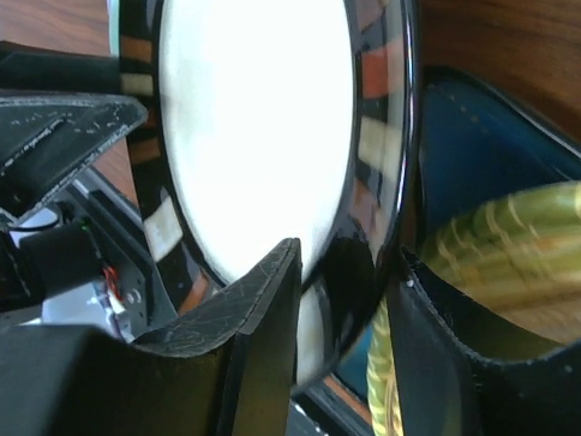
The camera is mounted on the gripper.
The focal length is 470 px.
Question: The black-rimmed cream plate at (268, 46) sideways from the fingers: how far, in millimeters? No need to be exact. Don't use digits.
Answer: twenty-nine millimetres left

Question: Determine if the end effector, advanced 50 millimetres along its pointing direction, would still be short of the black-rimmed cream plate at (268, 46).
Answer: yes

